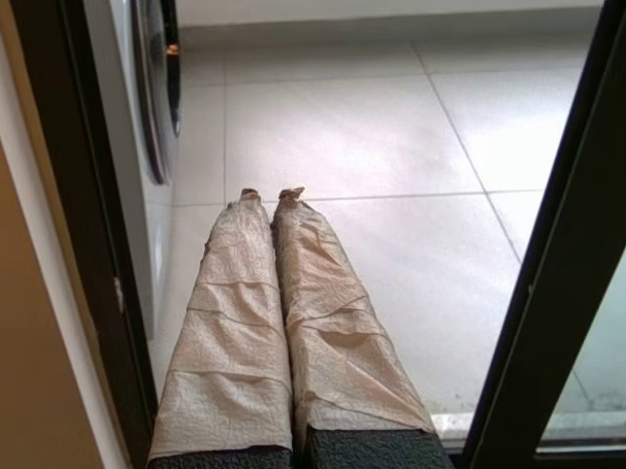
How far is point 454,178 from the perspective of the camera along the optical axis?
5.346 ft

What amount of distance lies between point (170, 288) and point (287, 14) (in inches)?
44.71

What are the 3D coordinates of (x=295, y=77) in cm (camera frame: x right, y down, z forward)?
(-5.7, -44.7, 193.4)

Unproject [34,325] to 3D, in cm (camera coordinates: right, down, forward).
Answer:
(-21.2, 6.9, 48.4)

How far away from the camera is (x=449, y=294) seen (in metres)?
1.390

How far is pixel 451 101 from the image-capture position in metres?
1.853

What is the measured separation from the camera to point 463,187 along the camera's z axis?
63.50 inches

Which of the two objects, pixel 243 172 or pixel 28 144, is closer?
pixel 28 144

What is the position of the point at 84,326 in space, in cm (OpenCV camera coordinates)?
(-21.4, 8.5, 60.0)

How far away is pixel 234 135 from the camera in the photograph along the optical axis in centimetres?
172.6

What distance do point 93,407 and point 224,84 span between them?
56.26 inches

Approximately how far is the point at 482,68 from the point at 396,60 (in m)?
0.235

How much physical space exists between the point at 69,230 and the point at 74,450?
204 millimetres

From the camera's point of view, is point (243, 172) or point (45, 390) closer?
point (45, 390)

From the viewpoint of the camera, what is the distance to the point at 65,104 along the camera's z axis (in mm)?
482

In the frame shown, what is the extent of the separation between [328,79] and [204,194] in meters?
0.590

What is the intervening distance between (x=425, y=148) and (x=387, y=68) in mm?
382

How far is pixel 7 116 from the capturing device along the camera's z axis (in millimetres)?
422

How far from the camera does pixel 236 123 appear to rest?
1.766m

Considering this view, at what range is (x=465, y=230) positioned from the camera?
1.516 m
